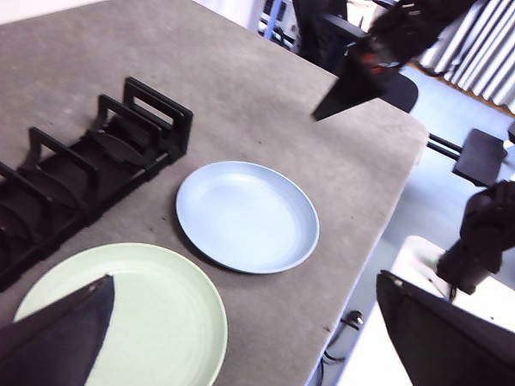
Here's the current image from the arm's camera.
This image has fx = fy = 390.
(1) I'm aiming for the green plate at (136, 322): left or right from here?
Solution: left
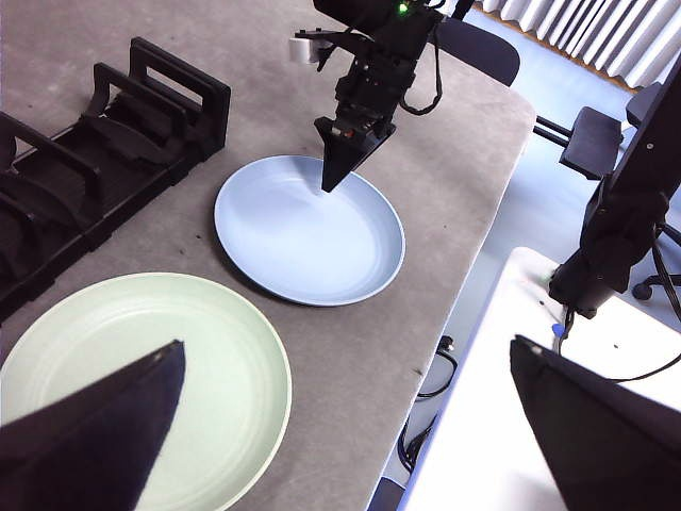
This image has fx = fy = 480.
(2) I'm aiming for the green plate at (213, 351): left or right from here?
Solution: left
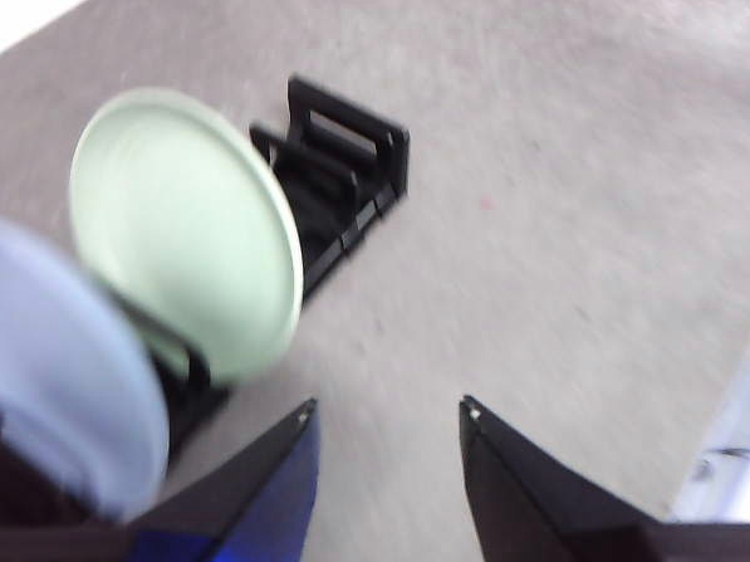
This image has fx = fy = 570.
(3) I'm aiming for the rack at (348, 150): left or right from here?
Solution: left
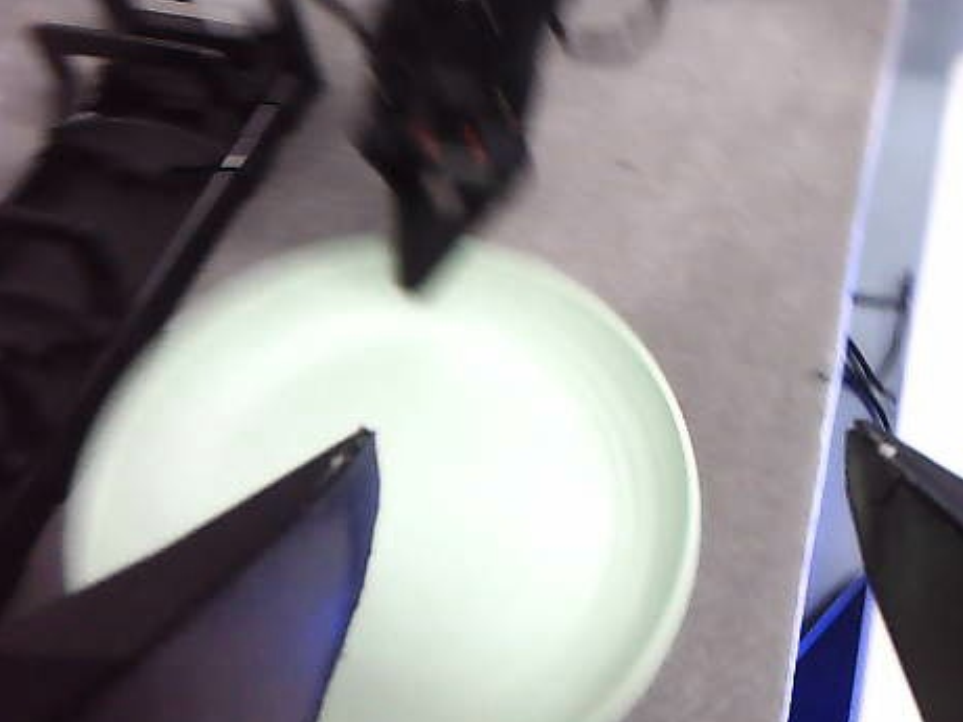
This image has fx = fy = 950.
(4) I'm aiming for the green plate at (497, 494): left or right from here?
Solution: left
